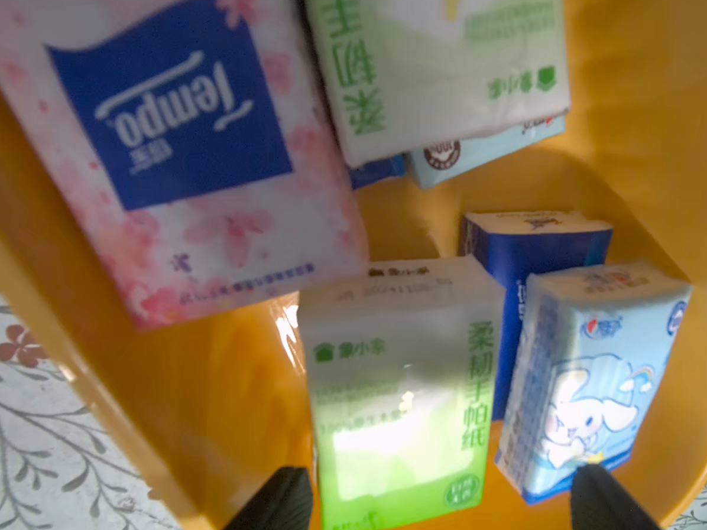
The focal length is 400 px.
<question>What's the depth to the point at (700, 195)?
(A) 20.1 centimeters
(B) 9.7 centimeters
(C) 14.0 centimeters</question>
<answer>(B)</answer>
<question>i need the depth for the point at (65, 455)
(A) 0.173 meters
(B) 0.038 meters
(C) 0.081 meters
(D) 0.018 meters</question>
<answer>(A)</answer>
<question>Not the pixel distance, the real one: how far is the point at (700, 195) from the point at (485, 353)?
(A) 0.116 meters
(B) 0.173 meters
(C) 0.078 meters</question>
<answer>(C)</answer>
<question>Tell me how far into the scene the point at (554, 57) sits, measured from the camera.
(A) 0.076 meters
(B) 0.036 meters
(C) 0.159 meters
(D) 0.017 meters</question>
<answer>(A)</answer>
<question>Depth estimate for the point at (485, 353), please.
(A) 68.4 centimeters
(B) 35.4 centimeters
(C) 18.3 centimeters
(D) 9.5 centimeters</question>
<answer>(D)</answer>
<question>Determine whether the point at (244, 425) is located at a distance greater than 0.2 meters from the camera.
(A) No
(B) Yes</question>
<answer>(A)</answer>
